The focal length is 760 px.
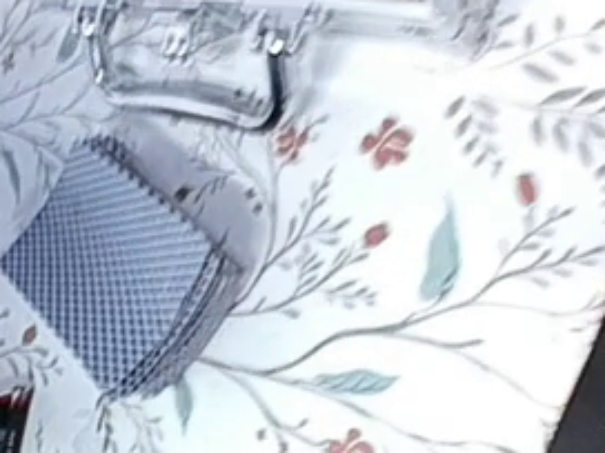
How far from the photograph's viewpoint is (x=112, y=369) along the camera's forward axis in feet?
0.782

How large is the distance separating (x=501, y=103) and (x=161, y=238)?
0.116m

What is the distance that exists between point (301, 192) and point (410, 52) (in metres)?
0.058

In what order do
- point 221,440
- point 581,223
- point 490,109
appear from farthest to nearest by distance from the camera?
point 221,440
point 490,109
point 581,223

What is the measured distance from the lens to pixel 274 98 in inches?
9.48

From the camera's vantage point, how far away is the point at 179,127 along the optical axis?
11.24 inches

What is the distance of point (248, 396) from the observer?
0.807 feet

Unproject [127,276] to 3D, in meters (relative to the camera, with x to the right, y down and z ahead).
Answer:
(-0.060, 0.017, 0.255)

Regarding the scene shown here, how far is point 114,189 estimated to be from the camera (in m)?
0.265

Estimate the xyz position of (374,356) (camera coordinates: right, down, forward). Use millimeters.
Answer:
(22, 38, 224)

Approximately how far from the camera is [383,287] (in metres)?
0.227

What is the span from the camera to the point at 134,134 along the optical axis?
298 mm

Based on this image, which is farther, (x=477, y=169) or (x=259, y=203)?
(x=259, y=203)

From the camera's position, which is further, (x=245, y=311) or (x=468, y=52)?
(x=245, y=311)

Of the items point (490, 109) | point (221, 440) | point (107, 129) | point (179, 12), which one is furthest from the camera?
point (107, 129)

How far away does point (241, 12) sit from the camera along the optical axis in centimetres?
24.0

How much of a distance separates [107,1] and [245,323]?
0.137 m

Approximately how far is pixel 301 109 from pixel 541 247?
9.5 centimetres

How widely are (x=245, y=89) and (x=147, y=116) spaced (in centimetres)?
4.8

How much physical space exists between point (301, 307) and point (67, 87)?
0.162m

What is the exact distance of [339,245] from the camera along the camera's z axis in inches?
9.40

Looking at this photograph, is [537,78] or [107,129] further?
[107,129]

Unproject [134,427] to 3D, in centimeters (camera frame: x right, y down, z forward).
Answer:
(-6.3, 7.5, 27.2)
